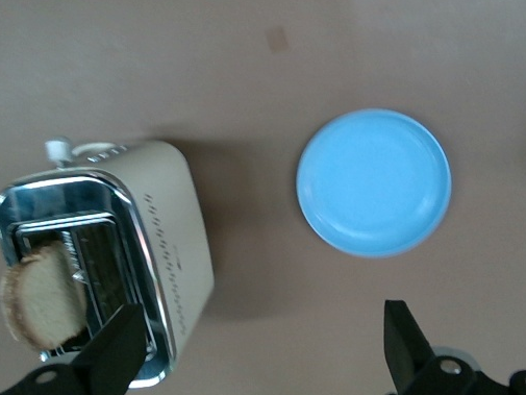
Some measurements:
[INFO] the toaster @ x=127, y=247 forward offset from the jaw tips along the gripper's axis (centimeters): 23.0
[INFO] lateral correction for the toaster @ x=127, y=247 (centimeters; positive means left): 15.4
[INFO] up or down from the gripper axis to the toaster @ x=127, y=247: down
